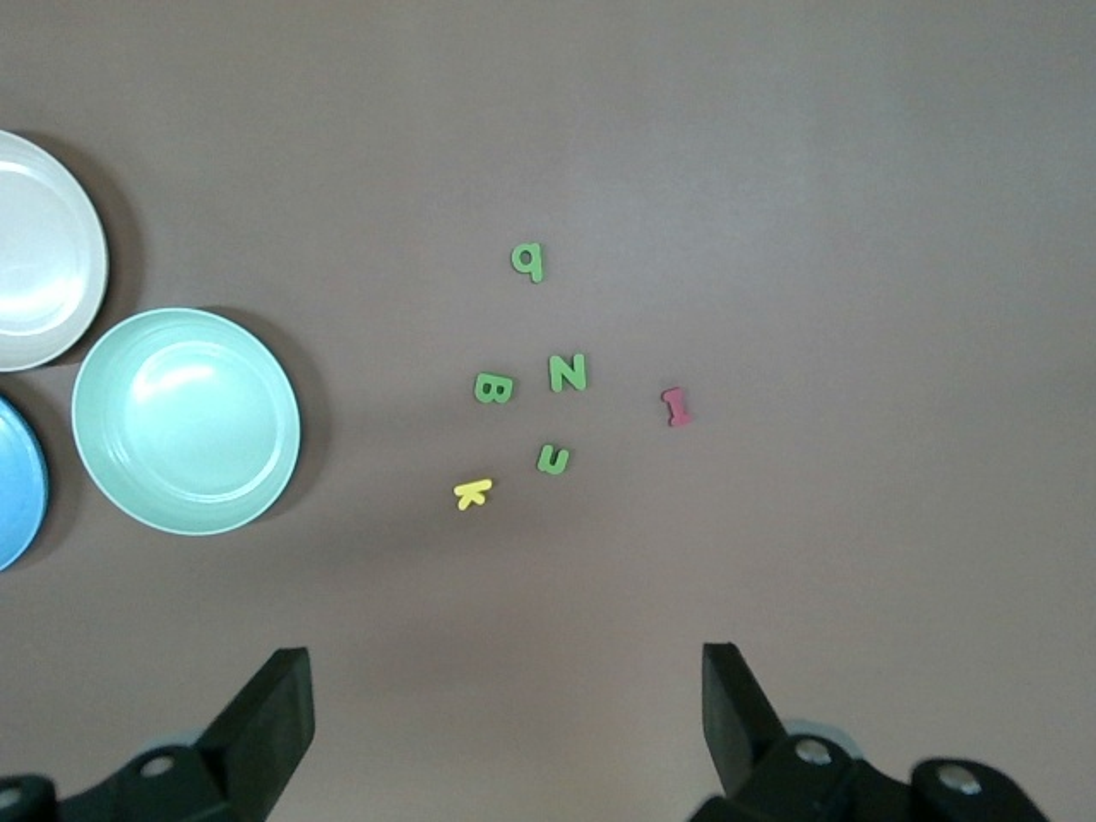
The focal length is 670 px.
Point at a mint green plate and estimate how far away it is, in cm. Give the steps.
Location: (184, 403)
Edge pixels: (72, 422), (298, 422)
Apparent span = 298 − 72 = 226 px
Real span ≈ 19.4 cm
Depth = focal length × real span / apparent span = 670 × 19.4 / 226 = 57.5 cm
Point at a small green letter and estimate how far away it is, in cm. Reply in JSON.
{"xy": [526, 256], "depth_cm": 55.9}
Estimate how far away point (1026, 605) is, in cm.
60.4
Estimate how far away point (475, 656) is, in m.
0.622
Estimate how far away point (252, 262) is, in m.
0.565
